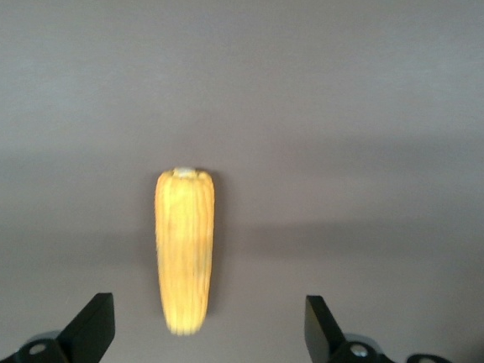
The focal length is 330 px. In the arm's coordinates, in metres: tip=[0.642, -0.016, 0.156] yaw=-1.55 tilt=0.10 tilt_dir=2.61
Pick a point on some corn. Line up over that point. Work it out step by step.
Corn: pixel (184, 189)
Where the gripper would land: (229, 215)
Gap right in the image ≈ -0.034 m
Gap up in the image ≈ 0.035 m
Image right, in the arm's axes = (cos(yaw), sin(yaw)) = (cos(-1.55), sin(-1.55)) = (0.021, -1.000)
Image up, in the arm's axes = (-sin(yaw), cos(yaw)) = (1.000, 0.021)
Move = gap right * image right + gap up * image up = -0.034 * (0.021, -1.000) + 0.035 * (1.000, 0.021) = (0.034, 0.035) m
Target = tip + move = (0.642, -0.016) + (0.034, 0.035) = (0.676, 0.019) m
Length of the move = sqrt(0.034^2 + 0.035^2) = 0.049 m
Lined up already (within 0.02 m)? 0.049 >= 0.02, so no
